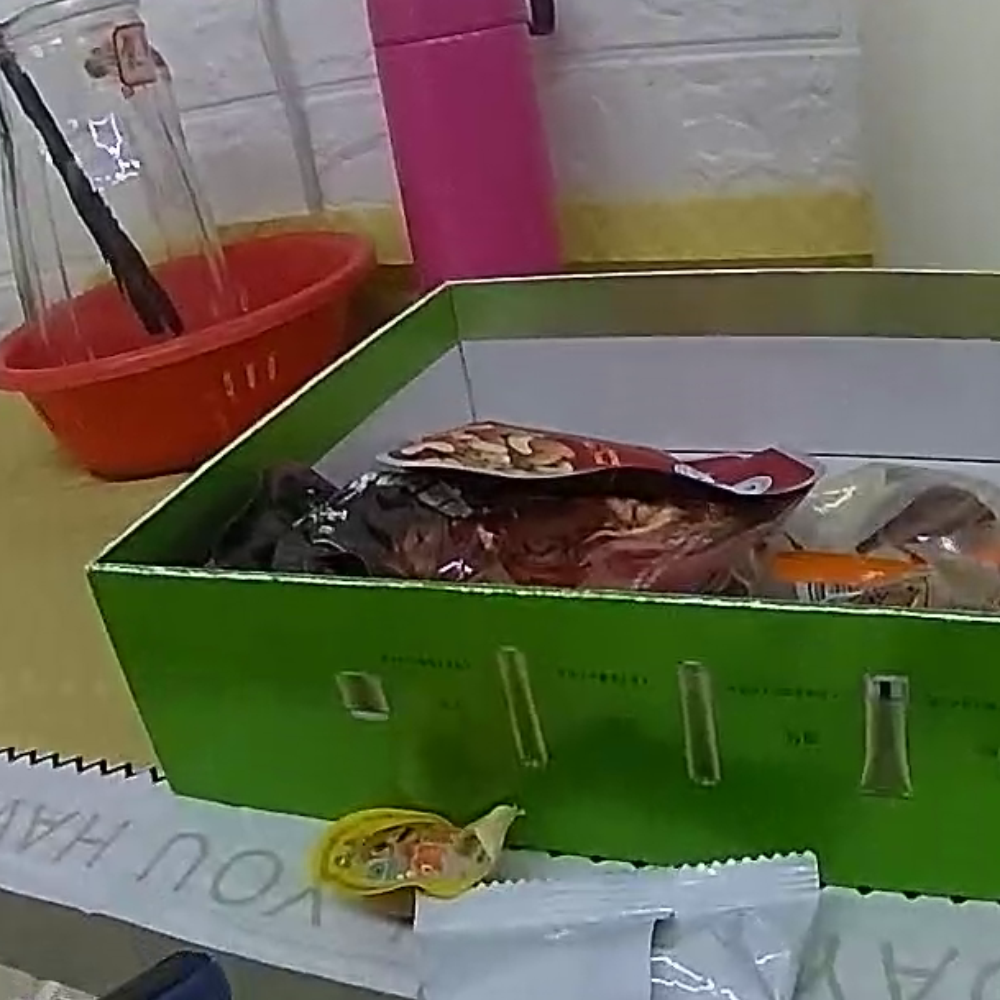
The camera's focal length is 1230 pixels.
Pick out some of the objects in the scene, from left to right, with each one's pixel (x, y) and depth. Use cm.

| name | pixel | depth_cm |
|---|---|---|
| packaged snack | [276, 531] | 30.4 |
| packaged snack | [370, 853] | 25.3 |
| packaged snack | [417, 527] | 29.5 |
| packaged snack | [488, 450] | 30.6 |
| packaged snack | [672, 544] | 27.7 |
| packaged snack | [874, 578] | 26.3 |

